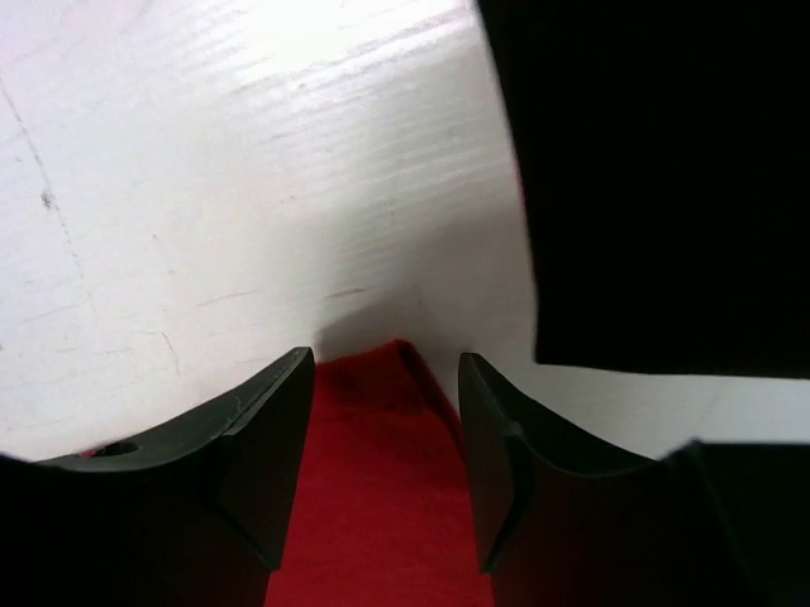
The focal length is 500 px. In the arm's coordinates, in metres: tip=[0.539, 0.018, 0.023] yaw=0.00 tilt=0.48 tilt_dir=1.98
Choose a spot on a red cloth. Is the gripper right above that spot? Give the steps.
Red cloth: at (381, 525)
Going straight down, the gripper lands at: (387, 358)
Error right in the picture ≈ -0.005 m
Error up in the picture ≈ -0.080 m
Picture right, in the arm's axes = (cos(yaw), sin(yaw)) = (cos(0.00), sin(0.00)) = (1.000, 0.000)
Picture up, in the arm's axes = (-sin(yaw), cos(yaw)) = (0.000, 1.000)
Move = error right × picture right + error up × picture up = -0.005 × (1.000, 0.000) + (-0.080) × (0.000, 1.000) = (-0.005, -0.080) m
New position = tip + move = (0.539, 0.018) + (-0.005, -0.080) = (0.534, -0.062) m
Distance to move = √((-0.005)² + (-0.080)²) = 0.080 m
Lined up (within 0.02 m)? 0.080 ≥ 0.02, so no
